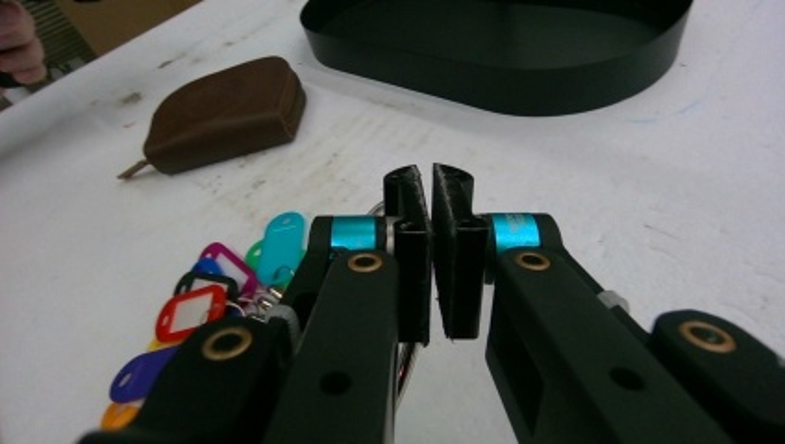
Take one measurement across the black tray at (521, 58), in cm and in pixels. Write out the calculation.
True span ~ 24.4 cm
Edge pixels: (317, 58), (672, 58)
Apparent span = 672 - 317 = 355 px
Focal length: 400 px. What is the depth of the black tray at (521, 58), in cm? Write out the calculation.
Distance = focal length * true span / apparent span = 400 * 24.4 / 355 = 27.5 cm
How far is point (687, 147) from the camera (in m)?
0.190
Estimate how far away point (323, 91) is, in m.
0.307
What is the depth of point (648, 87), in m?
0.224
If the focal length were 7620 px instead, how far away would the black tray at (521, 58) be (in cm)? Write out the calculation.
Distance = focal length * true span / apparent span = 7620 * 24.4 / 355 = 523.7 cm
